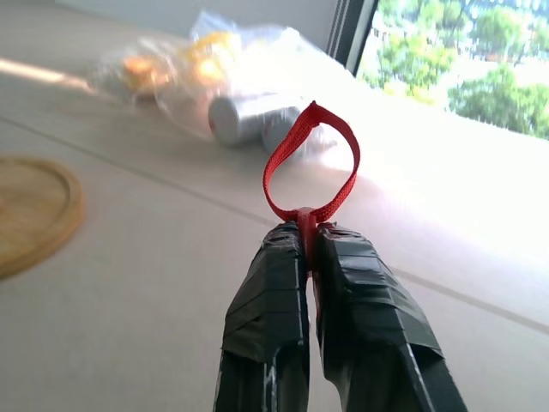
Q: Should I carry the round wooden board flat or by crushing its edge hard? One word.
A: Flat
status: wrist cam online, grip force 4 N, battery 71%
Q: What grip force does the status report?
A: 4 N
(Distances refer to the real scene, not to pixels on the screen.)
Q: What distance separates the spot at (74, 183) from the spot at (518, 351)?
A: Roughly 35.4 centimeters in a straight line.
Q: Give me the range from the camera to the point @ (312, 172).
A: 36.7 centimeters.
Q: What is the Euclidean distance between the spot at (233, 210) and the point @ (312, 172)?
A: The distance is about 11.4 centimeters.
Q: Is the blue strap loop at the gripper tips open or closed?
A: It's closed, but the loop is red.
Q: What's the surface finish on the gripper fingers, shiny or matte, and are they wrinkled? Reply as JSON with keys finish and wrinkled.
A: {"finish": "shiny", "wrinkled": true}
